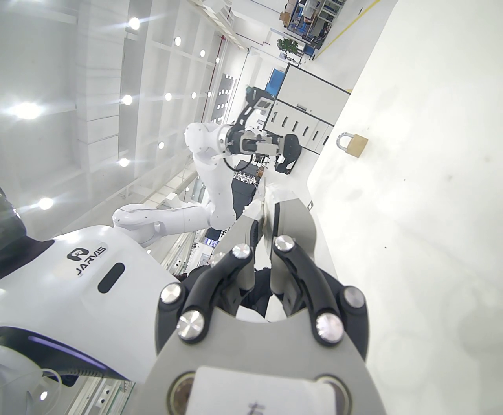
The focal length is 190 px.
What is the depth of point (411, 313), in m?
0.202
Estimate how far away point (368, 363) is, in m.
0.229
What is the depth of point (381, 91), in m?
0.418
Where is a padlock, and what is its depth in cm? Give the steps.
Pixel: (357, 144)
Edge pixels: (346, 152), (354, 134)
Size in the image = √((354 − 346)² + (152 − 134)²) = 20 px
Physical size ≈ 4.2 cm
Distance = focal length × physical size / size in the image = 190 × 4.2 / 20 = 39.9 cm
